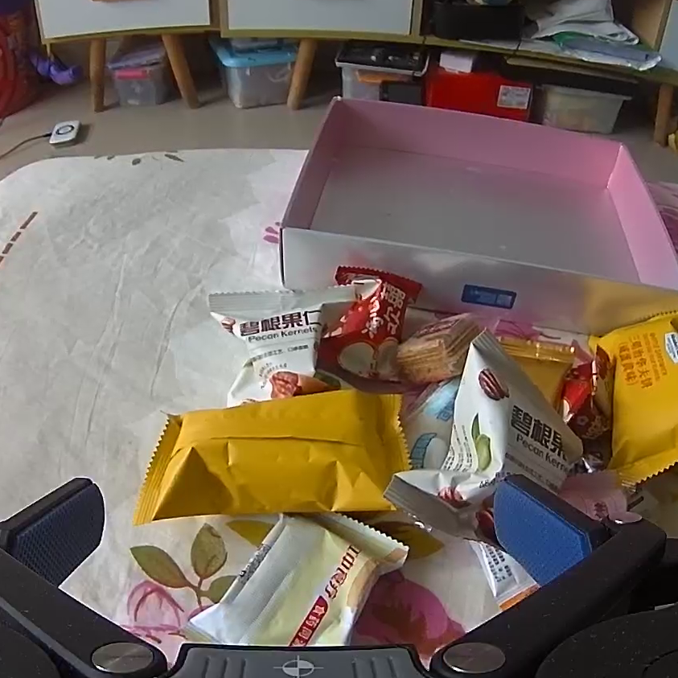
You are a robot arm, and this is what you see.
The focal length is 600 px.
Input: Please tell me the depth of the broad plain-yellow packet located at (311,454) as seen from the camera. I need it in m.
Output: 0.235
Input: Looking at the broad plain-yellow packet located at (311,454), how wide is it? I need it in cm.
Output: 4.8
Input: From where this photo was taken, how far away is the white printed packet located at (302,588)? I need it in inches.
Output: 8.9
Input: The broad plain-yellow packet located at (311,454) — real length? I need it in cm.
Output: 11.4
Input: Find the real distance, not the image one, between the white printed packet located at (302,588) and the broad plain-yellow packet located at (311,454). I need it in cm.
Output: 5.5
